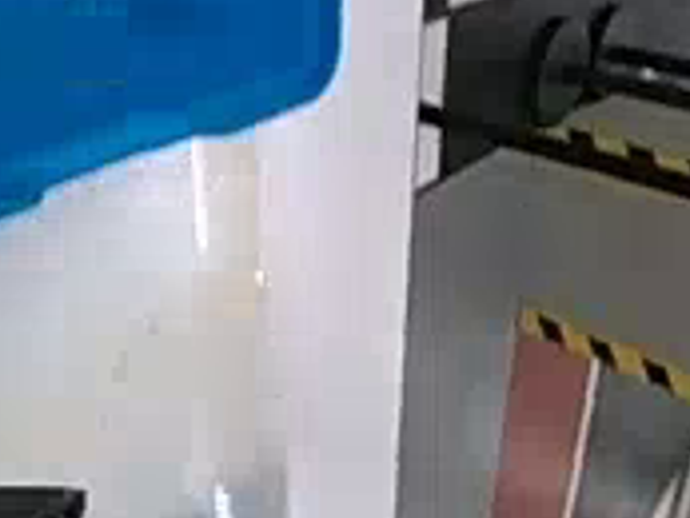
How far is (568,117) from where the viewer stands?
2670 mm

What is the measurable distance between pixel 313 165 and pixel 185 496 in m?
0.219

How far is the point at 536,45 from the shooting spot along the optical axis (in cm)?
240.0

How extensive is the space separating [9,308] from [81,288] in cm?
3.8

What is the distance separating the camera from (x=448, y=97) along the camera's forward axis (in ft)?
6.937

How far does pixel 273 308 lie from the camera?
0.552 metres

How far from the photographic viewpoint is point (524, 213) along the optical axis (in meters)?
2.679

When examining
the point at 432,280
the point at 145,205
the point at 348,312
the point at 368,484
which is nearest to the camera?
the point at 145,205

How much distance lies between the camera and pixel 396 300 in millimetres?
670

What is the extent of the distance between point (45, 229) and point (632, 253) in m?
2.374

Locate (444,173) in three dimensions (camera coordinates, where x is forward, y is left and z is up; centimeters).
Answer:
(222.5, -26.2, 22.4)

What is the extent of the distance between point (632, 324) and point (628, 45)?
896mm

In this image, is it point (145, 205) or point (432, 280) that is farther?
point (432, 280)

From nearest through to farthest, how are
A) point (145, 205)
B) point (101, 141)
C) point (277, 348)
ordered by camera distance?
1. point (101, 141)
2. point (145, 205)
3. point (277, 348)

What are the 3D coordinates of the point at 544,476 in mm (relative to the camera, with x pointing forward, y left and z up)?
(3711, -868, -941)

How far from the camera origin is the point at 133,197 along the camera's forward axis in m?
0.433

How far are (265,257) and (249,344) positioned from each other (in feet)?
0.191

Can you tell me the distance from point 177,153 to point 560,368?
3.148m

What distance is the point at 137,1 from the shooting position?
398 mm

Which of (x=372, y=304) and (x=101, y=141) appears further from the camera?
(x=372, y=304)

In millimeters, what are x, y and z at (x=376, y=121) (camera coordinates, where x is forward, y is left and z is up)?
(574, -22, 92)

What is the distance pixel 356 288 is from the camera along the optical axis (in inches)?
24.38

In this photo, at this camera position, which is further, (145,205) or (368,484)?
(368,484)
